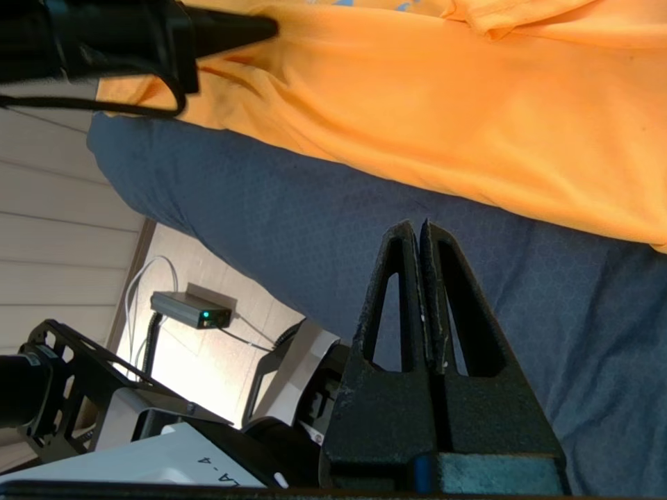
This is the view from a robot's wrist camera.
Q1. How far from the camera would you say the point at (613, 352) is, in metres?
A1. The camera is 0.209 metres from the point at (613, 352).

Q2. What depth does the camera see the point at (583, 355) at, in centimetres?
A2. 21.9 centimetres.

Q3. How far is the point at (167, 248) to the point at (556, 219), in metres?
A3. I'd say 1.390 metres.

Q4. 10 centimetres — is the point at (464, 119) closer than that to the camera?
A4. No.

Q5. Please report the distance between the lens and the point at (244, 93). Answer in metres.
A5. 0.383 metres.

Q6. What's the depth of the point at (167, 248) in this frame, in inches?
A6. I'd say 57.2 inches.

